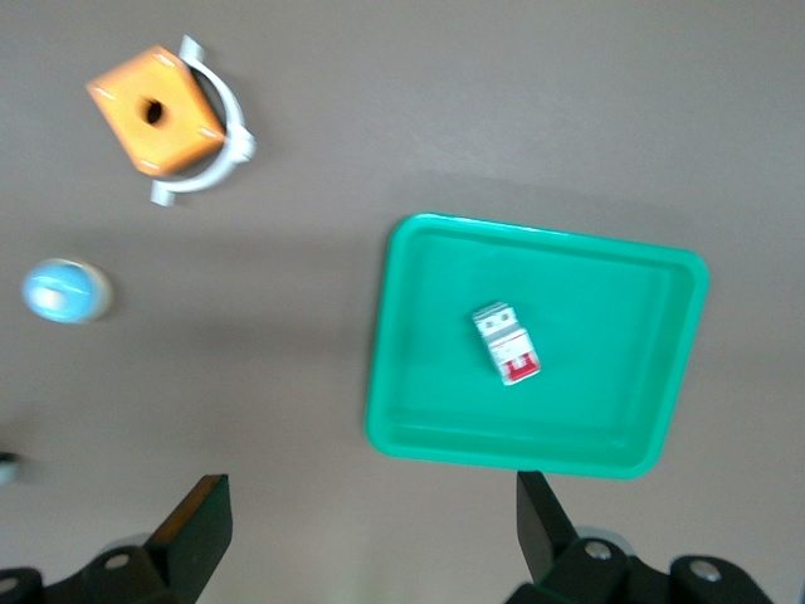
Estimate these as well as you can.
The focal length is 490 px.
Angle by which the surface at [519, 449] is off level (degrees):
53°
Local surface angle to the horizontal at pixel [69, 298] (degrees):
24°
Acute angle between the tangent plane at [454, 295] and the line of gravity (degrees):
90°
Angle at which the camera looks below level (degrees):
76°
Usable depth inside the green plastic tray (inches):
1.0 inches
